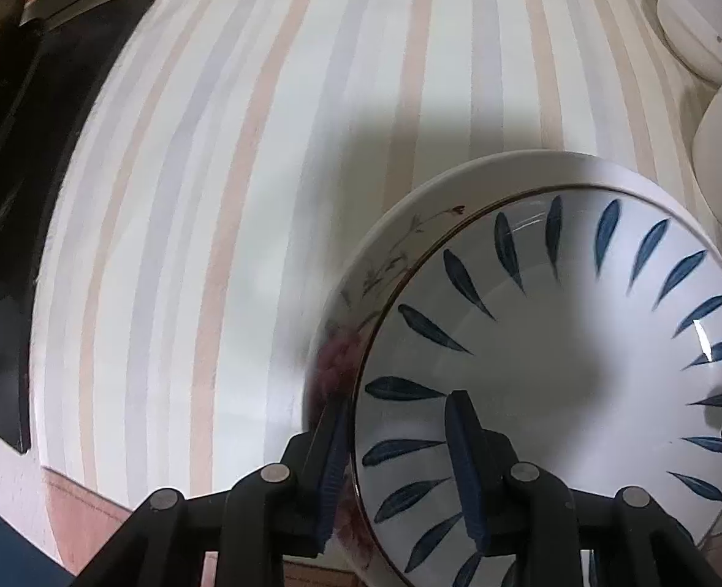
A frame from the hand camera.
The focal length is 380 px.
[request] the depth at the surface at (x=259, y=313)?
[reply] 188 millimetres.
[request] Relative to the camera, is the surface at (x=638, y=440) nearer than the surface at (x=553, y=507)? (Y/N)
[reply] N.
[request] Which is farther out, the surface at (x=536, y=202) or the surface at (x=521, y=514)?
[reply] The surface at (x=536, y=202).
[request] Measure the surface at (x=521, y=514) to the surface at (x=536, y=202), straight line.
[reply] 102 millimetres.
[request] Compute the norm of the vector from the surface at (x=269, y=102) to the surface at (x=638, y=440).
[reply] 269 millimetres.
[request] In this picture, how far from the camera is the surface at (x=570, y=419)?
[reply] 137 millimetres.
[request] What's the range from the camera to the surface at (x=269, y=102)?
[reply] 203 millimetres.
